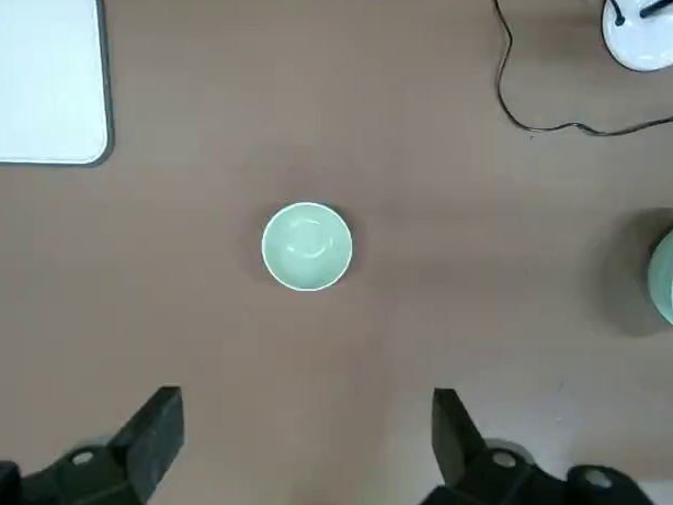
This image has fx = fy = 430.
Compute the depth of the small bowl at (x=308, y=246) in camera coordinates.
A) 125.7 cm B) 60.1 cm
B) 60.1 cm
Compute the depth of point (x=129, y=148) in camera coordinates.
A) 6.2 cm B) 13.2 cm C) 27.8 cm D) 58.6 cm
D) 58.6 cm
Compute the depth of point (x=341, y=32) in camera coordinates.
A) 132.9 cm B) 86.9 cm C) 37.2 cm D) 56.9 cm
D) 56.9 cm
